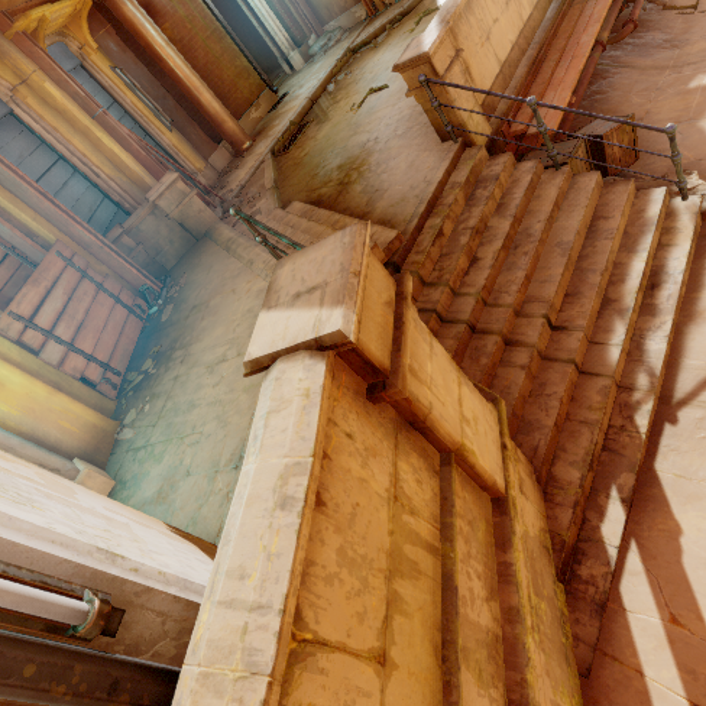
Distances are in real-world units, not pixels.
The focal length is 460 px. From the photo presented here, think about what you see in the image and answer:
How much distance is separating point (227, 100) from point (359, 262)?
11244 millimetres

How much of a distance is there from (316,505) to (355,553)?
0.27m

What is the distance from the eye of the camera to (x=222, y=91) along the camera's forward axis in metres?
10.9

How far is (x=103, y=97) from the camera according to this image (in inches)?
340

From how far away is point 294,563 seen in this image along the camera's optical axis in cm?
142

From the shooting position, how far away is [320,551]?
1.63m

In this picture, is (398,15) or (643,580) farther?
(398,15)

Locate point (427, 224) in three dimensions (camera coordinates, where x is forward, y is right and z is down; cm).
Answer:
(539, 87, -153)

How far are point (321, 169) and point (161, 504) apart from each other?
608cm

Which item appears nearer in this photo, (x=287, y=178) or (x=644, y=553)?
(x=644, y=553)

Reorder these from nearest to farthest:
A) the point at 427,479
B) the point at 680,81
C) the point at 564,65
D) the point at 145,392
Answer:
the point at 427,479
the point at 145,392
the point at 564,65
the point at 680,81

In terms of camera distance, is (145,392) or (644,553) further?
(145,392)

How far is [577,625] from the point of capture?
12.2ft

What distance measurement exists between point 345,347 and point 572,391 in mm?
3288

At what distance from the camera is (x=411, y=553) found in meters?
2.12

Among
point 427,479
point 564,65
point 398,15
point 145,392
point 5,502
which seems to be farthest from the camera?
point 398,15

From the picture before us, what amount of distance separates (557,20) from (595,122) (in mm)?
2213

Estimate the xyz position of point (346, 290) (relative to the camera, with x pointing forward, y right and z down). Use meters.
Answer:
(1.94, -0.03, -0.27)

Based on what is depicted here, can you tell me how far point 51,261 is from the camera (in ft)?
18.1

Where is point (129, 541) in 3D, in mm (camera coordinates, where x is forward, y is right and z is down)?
(1993, -945, 784)

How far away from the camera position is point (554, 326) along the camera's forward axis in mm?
4771

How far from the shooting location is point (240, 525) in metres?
1.58

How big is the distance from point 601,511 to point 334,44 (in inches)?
508
